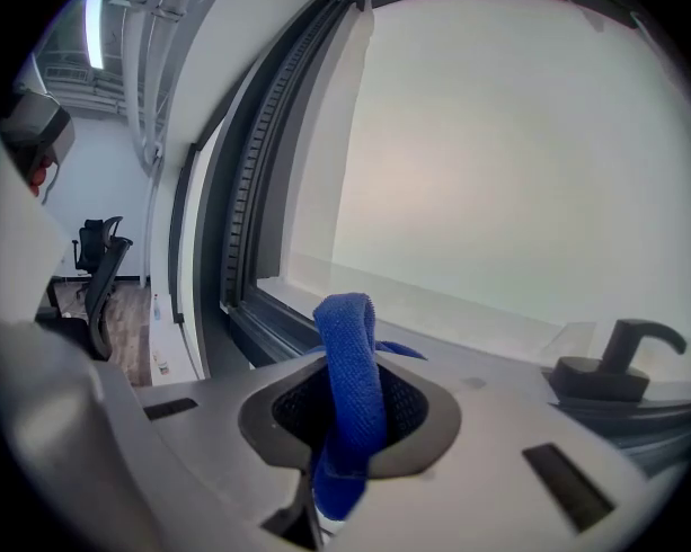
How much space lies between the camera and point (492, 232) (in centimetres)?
10.9

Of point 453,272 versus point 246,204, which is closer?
point 453,272

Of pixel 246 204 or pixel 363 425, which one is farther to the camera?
pixel 246 204

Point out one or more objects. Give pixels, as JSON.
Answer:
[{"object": "cloth", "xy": [348, 382]}, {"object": "handle", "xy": [613, 361]}]

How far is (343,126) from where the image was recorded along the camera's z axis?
0.609 feet

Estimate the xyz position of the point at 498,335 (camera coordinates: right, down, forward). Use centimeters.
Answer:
(12.8, 5.1, 10.8)

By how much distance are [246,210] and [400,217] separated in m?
0.19

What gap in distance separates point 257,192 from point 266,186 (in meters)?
0.01

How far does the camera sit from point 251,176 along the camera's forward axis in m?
0.19

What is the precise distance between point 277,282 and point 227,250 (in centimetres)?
8.2

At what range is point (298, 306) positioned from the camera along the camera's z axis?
0.572 ft

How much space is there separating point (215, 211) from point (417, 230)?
0.815ft

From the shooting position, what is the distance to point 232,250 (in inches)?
7.72

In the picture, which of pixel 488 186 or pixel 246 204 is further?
pixel 246 204

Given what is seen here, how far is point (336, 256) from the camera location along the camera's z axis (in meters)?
0.20

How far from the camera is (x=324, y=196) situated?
20.6 cm

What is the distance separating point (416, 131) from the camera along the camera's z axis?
13.6cm

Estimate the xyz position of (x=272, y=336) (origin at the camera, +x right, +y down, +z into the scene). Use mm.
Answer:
(-74, 61, 158)
